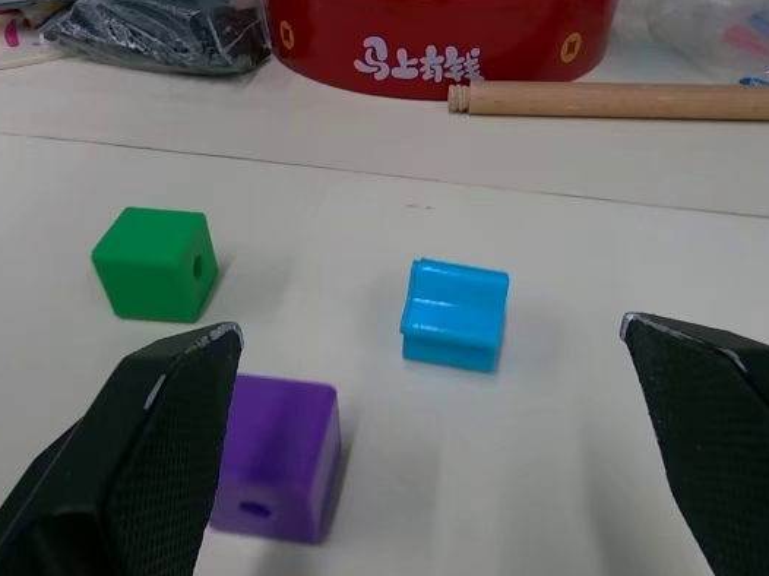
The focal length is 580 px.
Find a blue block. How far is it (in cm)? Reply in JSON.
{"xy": [453, 312], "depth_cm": 17.8}
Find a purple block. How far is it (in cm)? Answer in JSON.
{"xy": [275, 456], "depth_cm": 13.0}
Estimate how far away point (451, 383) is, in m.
0.178
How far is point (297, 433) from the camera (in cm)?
13.4
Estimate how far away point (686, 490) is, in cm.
8.4
